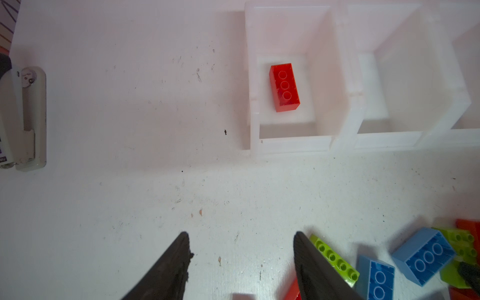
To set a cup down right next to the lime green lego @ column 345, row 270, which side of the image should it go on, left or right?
right
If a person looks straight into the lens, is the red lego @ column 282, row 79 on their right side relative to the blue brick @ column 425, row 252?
yes
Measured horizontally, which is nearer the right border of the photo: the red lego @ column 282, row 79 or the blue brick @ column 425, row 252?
the blue brick
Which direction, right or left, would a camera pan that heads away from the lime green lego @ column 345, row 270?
left
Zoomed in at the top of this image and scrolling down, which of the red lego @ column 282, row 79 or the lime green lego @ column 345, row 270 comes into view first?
the red lego
